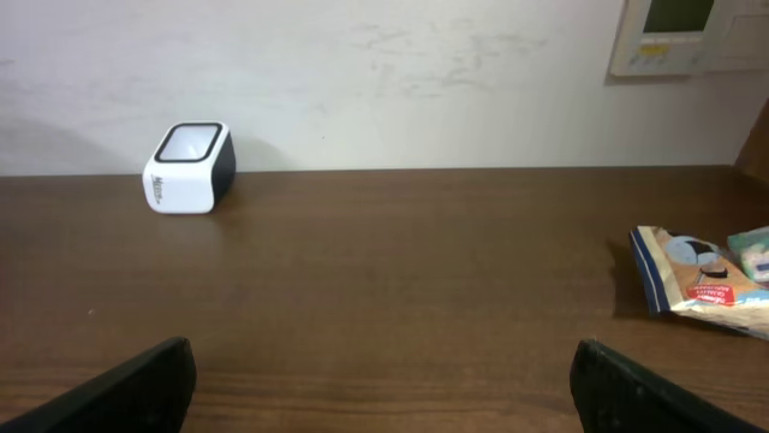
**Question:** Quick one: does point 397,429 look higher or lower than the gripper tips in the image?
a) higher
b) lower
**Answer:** b

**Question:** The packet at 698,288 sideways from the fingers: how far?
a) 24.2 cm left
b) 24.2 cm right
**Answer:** b

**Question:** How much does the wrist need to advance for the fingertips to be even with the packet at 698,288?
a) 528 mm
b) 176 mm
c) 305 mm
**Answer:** b

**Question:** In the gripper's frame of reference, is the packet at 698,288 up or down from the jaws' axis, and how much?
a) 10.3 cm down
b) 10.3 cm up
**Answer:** a

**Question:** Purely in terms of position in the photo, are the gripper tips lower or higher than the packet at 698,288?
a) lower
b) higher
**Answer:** a

